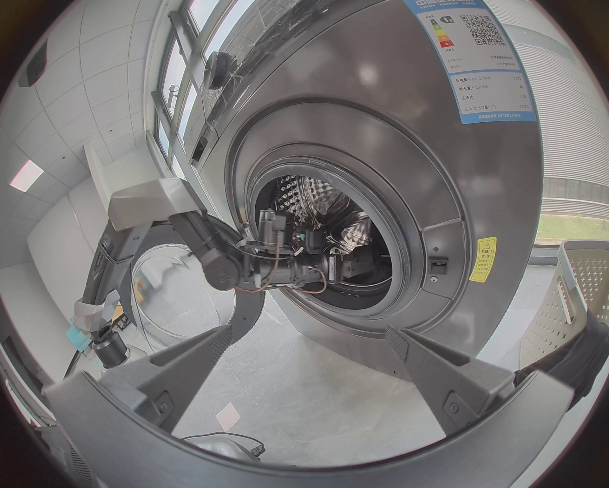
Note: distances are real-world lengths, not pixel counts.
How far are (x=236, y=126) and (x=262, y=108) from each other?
0.067 meters

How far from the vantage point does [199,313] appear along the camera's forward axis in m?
0.397

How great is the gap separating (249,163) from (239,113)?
0.083 metres

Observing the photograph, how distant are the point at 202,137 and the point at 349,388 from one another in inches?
30.26

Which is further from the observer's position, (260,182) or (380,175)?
(260,182)

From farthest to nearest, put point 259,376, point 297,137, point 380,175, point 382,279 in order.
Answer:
point 259,376, point 382,279, point 297,137, point 380,175

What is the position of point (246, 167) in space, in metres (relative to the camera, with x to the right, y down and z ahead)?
(-0.100, -0.130, 0.260)

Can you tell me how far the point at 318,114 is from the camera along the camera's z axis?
0.452 feet

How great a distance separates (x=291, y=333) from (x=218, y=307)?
0.412 meters

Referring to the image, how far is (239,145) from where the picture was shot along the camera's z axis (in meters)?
0.231

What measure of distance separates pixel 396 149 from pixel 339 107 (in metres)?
0.063

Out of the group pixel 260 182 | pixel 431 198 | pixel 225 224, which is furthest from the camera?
pixel 225 224

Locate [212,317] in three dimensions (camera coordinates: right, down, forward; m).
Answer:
(-0.266, 0.213, 0.412)

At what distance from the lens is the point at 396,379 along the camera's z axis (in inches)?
14.65

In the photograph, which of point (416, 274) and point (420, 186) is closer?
point (420, 186)

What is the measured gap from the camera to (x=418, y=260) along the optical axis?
0.548ft

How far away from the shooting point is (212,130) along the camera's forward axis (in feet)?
0.769

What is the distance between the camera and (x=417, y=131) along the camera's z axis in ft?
0.315

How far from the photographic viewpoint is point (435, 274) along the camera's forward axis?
158mm

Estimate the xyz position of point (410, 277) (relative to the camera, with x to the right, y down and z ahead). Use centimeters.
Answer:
(13.4, 4.3, 18.4)

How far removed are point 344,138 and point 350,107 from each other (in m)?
0.032

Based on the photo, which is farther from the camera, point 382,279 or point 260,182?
point 382,279

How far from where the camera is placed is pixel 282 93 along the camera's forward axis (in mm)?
136
